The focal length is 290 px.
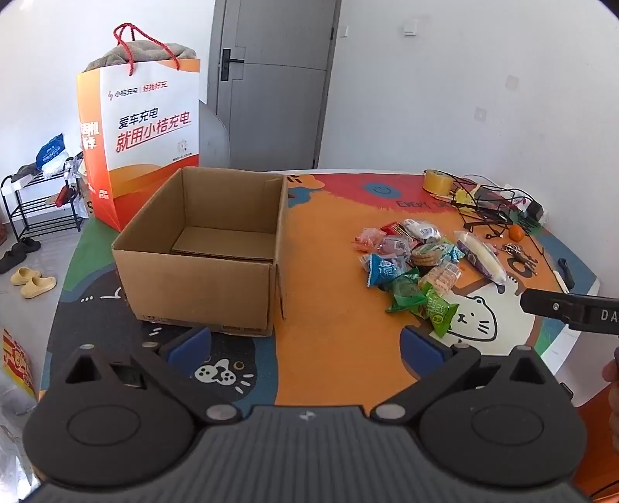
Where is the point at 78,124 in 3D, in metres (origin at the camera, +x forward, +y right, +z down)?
(1.311, -1.523, -0.905)

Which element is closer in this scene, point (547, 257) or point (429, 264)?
point (429, 264)

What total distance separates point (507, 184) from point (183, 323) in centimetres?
101.4

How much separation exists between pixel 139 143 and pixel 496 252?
0.676m

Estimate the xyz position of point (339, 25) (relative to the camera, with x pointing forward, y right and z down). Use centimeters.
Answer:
(155.1, 23.7, -168.0)

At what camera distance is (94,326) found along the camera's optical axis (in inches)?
10.03

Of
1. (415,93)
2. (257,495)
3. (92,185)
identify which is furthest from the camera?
(415,93)

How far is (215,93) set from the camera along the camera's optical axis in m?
1.610

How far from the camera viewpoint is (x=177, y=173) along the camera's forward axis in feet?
1.155

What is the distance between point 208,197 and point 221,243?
0.230ft

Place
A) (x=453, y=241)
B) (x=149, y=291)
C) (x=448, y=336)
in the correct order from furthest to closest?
(x=453, y=241) > (x=448, y=336) > (x=149, y=291)

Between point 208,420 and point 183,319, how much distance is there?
22.6cm

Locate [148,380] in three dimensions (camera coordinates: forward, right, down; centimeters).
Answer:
(7.1, -4.7, 3.6)

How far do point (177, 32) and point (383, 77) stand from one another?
1303mm

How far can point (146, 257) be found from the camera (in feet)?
0.703

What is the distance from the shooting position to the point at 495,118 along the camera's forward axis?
0.797 metres

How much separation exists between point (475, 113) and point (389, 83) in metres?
0.594

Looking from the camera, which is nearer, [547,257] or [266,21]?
[547,257]

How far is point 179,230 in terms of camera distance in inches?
15.39

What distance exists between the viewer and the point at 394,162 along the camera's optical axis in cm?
140.2

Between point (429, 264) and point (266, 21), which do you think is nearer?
point (429, 264)

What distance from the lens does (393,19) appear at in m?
1.097

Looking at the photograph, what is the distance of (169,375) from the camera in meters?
0.070
